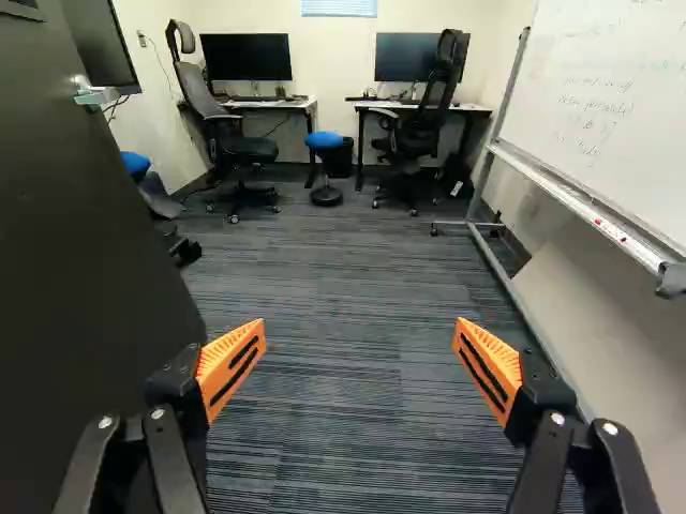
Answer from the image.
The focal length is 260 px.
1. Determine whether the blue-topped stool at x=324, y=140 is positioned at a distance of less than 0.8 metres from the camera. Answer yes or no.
no
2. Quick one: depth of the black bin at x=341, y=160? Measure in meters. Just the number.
2.905
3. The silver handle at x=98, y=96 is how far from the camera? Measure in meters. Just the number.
0.577
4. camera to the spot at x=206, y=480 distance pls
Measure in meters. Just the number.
0.813
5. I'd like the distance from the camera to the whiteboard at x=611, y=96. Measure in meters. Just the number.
0.823
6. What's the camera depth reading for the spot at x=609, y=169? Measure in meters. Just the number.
0.835
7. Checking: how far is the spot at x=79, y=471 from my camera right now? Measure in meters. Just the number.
0.083
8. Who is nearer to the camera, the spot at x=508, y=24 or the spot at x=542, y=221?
spot at x=542, y=221
